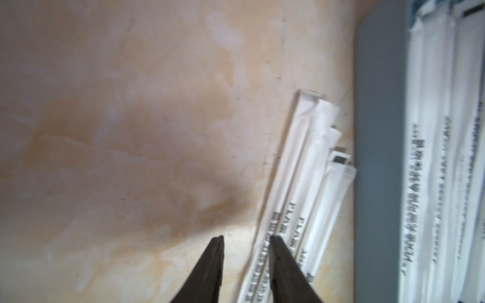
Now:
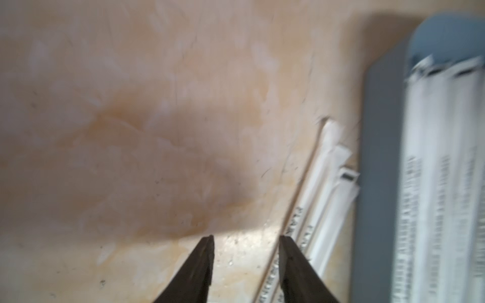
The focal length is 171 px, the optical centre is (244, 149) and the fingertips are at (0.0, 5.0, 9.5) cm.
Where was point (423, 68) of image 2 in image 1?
[427, 12]
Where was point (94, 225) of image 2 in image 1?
[63, 255]
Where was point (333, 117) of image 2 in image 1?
[315, 92]
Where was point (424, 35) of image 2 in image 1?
out of view
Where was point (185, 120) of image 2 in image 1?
[140, 124]
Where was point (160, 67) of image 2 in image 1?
[96, 65]
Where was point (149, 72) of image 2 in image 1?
[84, 73]
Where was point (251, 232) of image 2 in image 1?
[238, 233]
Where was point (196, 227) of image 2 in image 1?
[176, 238]
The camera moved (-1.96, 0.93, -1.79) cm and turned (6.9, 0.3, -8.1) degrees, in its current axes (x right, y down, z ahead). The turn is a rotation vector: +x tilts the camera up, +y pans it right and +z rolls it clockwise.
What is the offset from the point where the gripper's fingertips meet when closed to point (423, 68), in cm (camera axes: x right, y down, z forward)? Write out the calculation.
Same point in image 1: (427, 12)
Lens distortion: small
Corrected for the turn = (427, 12) rotated by (-6.9, -0.3, 8.1) degrees = (426, 68)
Disparity in x = 426 − 423 = 3 px, too small to triangulate
Depth by eye ≈ 13.6 cm
Right of the camera ≈ 14.3 cm
Down from the camera ≈ -6.1 cm
Offset = (right, down, depth) − fingertips = (14.3, -6.1, 13.6) − (0.0, 5.0, 9.5) = (14.3, -11.1, 4.1) cm
Would closing now pinch that exact spot? no
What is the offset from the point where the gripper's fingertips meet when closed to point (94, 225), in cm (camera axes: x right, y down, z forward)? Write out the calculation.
Same point in image 1: (63, 255)
Lens distortion: small
Corrected for the turn = (63, 255) rotated by (-6.9, -0.3, 8.1) degrees = (31, 256)
Disparity in x = 31 − 94 = -63 px
Pixels from centre = 31 − 244 = -213 px
Depth = (focal length × move right − pixels from centre × move ahead) ÷ disparity = (171 × (-1.96) − (-213) × (-1.79)) ÷ (-63) = (-335.16 − 381.27) ÷ (-63) = -716.43 ÷ (-63) = 11.4 cm
Right of the camera ≈ -10.1 cm
Down from the camera ≈ 4.7 cm
Offset = (right, down, depth) − fingertips = (-10.1, 4.7, 11.4) − (0.0, 5.0, 9.5) = (-10.1, -0.3, 1.9) cm
Would closing now pinch that exact spot? no
